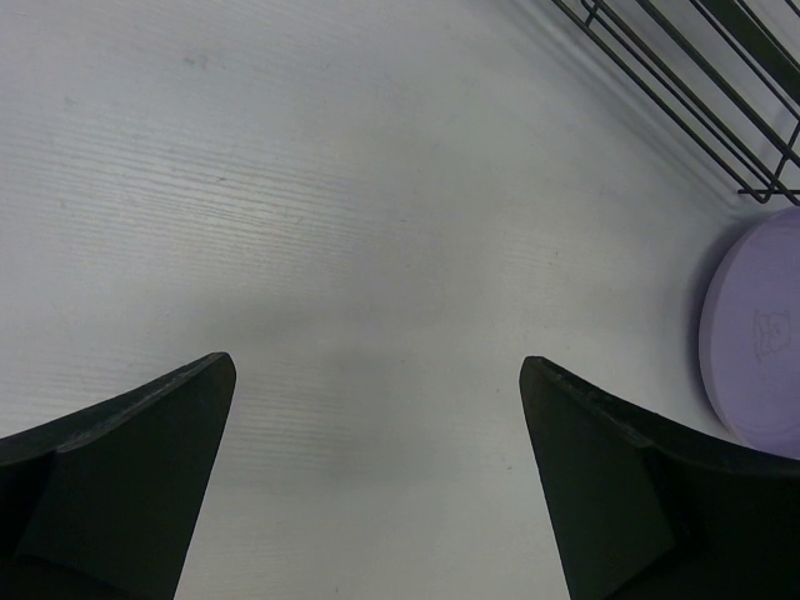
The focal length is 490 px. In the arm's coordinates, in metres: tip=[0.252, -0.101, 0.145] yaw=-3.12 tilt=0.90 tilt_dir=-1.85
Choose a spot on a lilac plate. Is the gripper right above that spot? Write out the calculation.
Lilac plate: pixel (756, 331)
Where the gripper would land: (304, 329)
Error right in the picture ≈ 0.351 m
Error up in the picture ≈ -0.011 m
Picture right, in the arm's axes = (cos(yaw), sin(yaw)) = (cos(-3.12), sin(-3.12)) = (-1.000, -0.022)
Picture up, in the arm's axes = (-sin(yaw), cos(yaw)) = (0.022, -1.000)
Move = error right × picture right + error up × picture up = 0.351 × (-1.000, -0.022) + (-0.011) × (0.022, -1.000) = (-0.351, 0.003) m
Goal = tip + move = (0.252, -0.101) + (-0.351, 0.003) = (-0.099, -0.098) m
Distance to move = √((-0.351)² + 0.003²) = 0.351 m
Lined up (within 0.02 m)? 0.351 ≥ 0.02, so no
